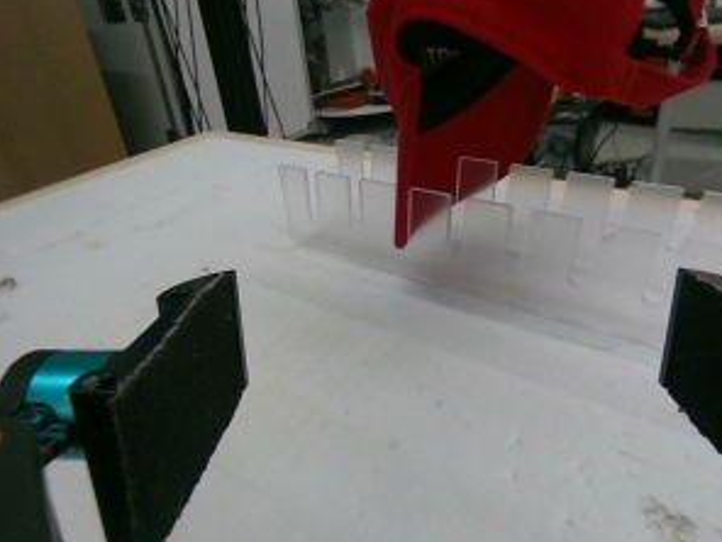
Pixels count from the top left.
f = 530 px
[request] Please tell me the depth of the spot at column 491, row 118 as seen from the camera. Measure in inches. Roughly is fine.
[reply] Around 12 inches.
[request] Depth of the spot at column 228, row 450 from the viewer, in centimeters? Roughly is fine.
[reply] Around 25 centimeters.
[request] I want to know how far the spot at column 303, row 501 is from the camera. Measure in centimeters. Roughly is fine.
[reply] Around 22 centimeters.
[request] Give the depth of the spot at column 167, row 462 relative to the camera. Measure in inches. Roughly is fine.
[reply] Around 3 inches.
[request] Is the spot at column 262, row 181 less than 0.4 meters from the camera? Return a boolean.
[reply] False
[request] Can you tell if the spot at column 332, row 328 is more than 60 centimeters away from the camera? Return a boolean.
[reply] False
